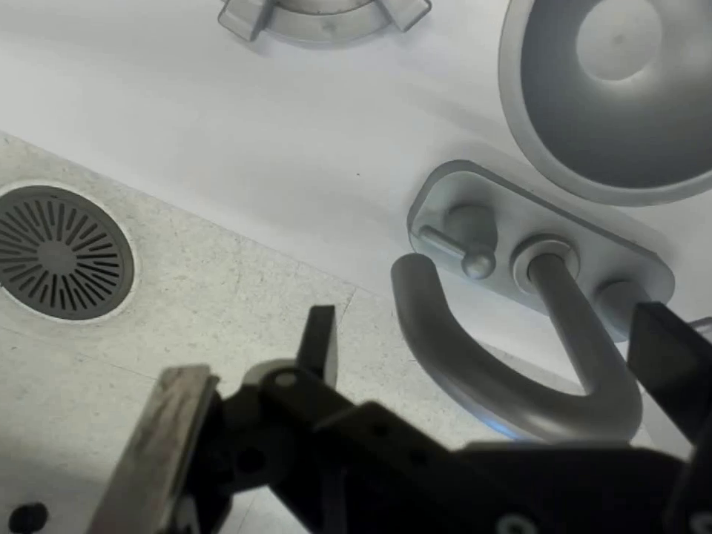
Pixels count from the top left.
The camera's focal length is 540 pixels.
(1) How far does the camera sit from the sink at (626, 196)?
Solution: Roughly 28.9 cm
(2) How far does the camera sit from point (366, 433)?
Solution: Roughly 9.2 cm
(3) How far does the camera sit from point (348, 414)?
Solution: Roughly 9.9 cm
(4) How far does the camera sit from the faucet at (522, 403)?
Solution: Roughly 16.6 cm
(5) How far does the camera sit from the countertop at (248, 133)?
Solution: Roughly 30.3 cm
